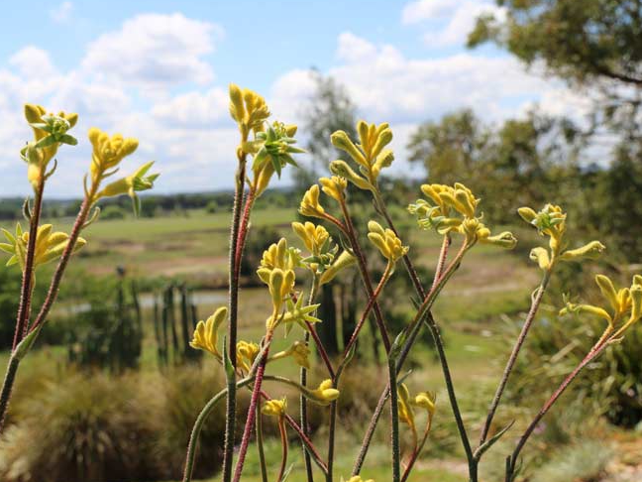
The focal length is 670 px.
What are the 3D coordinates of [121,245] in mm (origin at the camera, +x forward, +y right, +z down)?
(26065, -7802, 175)

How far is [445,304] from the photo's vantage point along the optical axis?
47.1 ft

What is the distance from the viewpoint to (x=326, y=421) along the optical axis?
6.64 m

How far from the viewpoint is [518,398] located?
584 cm

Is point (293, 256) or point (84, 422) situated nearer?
point (293, 256)

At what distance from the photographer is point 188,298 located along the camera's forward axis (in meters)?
8.14

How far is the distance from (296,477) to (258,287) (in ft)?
37.2

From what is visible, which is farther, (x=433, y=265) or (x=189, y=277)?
(x=189, y=277)

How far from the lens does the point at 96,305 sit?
11137mm

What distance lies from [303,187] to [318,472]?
4428mm

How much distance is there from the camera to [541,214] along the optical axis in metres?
0.63

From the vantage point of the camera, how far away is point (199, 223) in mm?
35318

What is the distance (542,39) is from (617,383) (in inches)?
215

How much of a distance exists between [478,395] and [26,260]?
19.9 feet

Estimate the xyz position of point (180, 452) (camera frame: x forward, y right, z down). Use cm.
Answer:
(637, -134, 203)

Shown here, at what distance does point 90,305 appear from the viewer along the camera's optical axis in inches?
447

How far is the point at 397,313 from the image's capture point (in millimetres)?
10414

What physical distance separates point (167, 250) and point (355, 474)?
2674 centimetres

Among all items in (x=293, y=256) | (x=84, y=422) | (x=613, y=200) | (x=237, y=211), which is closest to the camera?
(x=237, y=211)

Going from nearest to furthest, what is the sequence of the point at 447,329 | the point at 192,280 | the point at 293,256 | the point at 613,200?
the point at 293,256
the point at 613,200
the point at 447,329
the point at 192,280

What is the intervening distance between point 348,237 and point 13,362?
29cm

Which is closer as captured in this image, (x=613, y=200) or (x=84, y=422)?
(x=84, y=422)

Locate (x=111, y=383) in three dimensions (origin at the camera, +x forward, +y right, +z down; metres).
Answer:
(6.68, -2.11, 1.43)
